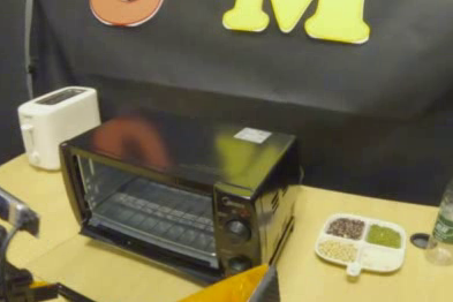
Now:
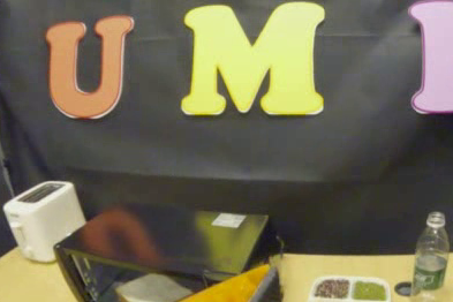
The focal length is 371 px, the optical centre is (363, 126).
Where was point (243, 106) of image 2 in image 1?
[286, 26]
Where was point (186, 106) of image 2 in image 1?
[227, 20]
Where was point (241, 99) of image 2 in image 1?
[285, 19]
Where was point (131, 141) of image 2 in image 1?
[164, 51]
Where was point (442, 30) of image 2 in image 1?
out of view
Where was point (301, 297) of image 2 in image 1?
[312, 233]
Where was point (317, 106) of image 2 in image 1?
[363, 36]
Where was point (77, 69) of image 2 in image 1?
out of view
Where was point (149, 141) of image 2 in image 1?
[182, 52]
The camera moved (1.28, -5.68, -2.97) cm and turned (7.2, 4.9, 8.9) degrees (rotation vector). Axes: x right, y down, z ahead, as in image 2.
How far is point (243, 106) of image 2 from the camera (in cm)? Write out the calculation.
Match in image 1: (286, 26)
Lens distortion: too large to triangulate
Depth by eye ≈ 86.3 cm
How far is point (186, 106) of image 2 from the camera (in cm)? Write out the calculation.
Match in image 1: (227, 20)
Lens distortion: too large to triangulate
Depth by eye ≈ 84.2 cm
